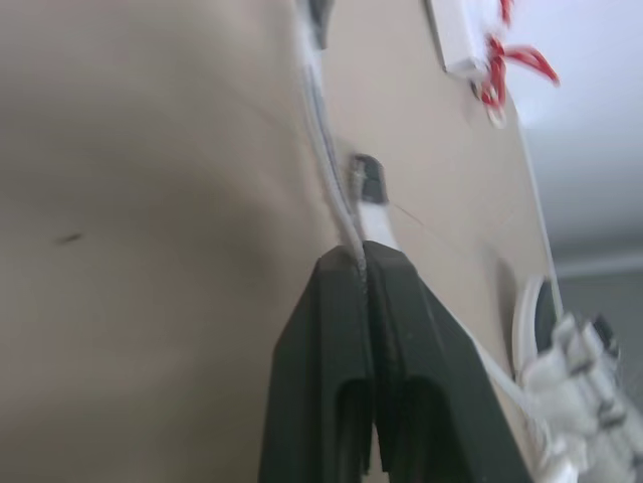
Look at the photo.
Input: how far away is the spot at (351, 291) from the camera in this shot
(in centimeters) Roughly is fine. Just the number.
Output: 7
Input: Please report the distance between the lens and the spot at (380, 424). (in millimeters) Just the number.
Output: 66
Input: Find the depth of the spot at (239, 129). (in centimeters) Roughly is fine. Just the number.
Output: 10
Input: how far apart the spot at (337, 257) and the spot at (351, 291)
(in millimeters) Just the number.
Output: 12
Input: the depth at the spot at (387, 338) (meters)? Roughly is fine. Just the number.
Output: 0.06
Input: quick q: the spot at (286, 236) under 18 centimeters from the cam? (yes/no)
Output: yes
